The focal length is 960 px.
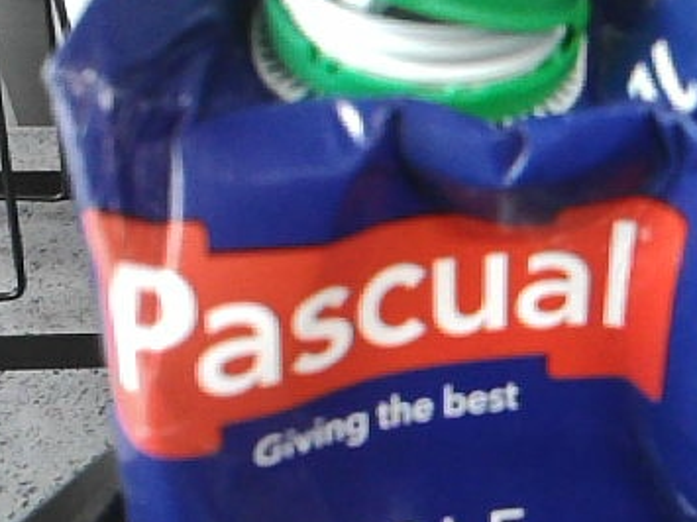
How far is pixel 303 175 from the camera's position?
7.0 cm

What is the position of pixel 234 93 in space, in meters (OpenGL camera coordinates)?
(-0.009, 0.013, -0.076)

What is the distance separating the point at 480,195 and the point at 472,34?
0.01 meters

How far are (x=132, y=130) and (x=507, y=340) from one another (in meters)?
0.03

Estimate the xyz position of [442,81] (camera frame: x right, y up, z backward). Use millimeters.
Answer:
(8, 14, -77)

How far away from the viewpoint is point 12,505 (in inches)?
11.49

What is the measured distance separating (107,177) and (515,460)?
4.0cm

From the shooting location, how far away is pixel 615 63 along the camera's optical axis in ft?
0.27

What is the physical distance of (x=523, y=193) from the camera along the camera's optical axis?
72 mm

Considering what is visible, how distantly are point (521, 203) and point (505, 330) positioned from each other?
12 mm

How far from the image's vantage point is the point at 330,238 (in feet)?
0.24

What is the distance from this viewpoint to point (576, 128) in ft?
0.23

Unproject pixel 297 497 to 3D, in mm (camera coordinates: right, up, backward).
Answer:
(-4, -20, -81)

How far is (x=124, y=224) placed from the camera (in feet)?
0.23

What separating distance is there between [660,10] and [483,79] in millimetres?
17

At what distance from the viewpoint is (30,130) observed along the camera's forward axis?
0.49 metres

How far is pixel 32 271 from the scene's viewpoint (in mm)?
399

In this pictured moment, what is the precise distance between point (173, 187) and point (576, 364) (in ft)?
0.12
